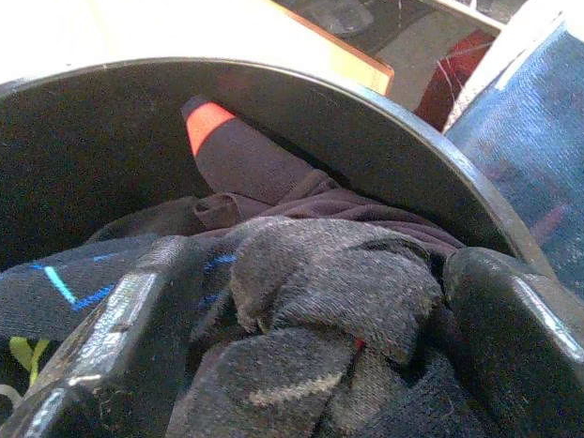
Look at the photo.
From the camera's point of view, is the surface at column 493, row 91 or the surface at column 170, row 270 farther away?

surface at column 493, row 91

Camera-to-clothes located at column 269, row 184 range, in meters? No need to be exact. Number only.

0.20

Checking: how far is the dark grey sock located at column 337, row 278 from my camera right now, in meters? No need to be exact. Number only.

0.09

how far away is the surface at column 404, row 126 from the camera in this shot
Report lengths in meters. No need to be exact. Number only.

0.16

